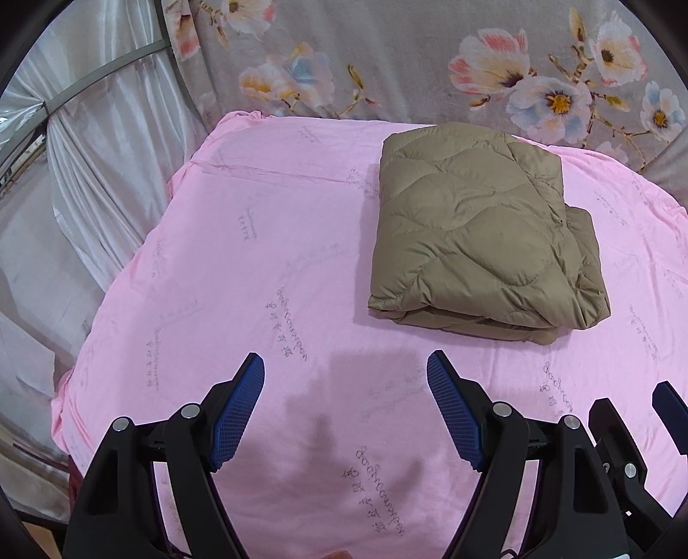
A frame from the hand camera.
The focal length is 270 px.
Question: Which has the lower depth value, pixel 397,136 or pixel 532,291?
Answer: Pixel 532,291

Question: how far is it the khaki quilted jacket at 482,232 to the pink sheet at 267,258
Answer: 29.8cm

Question: Looking at this photo, what's the depth of the pink sheet at 267,258?
Answer: 39.0cm

Question: Give the depth of pixel 470,355 relative to the camera.
Answer: 26.1cm

Question: Relative to the camera, is pixel 222,172 nearer than the khaki quilted jacket at 482,232? (yes/no)
Answer: No

Question: How far into the scene is pixel 332,261, counting from the camera?
Answer: 36.6cm

Question: What is the depth value of pixel 370,401?
Answer: 25.3cm

